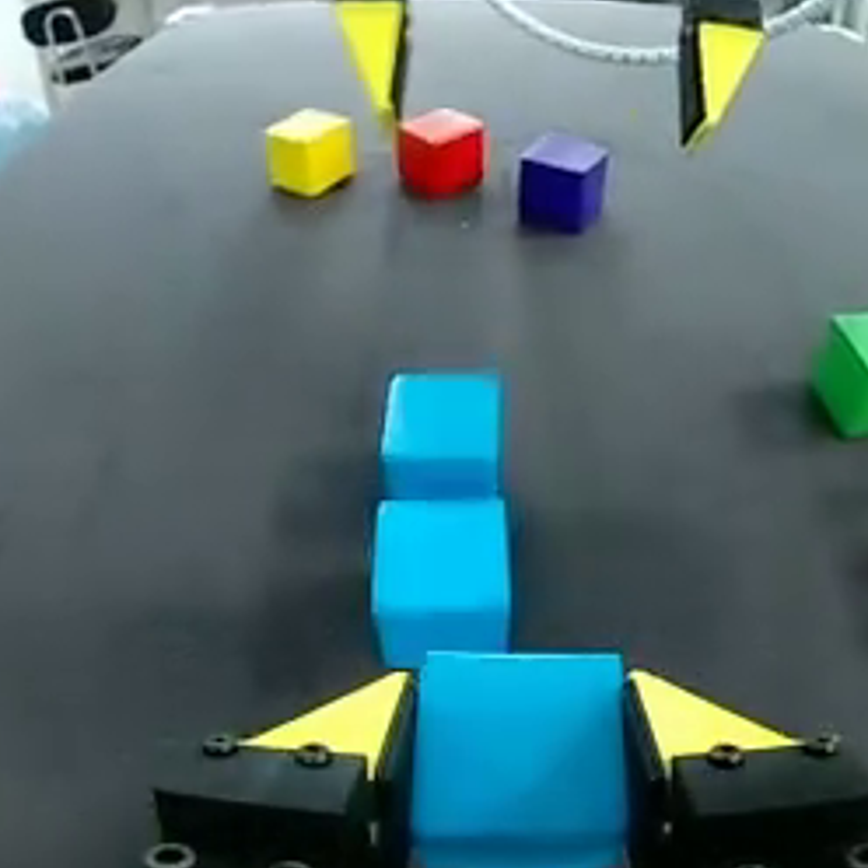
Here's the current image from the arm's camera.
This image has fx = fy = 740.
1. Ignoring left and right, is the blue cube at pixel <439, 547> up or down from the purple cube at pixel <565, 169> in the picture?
down
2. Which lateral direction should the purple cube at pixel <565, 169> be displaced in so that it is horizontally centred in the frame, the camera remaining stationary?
left
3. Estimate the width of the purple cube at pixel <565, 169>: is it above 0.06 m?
no
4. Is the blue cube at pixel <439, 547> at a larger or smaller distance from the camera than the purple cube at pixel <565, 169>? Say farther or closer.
closer
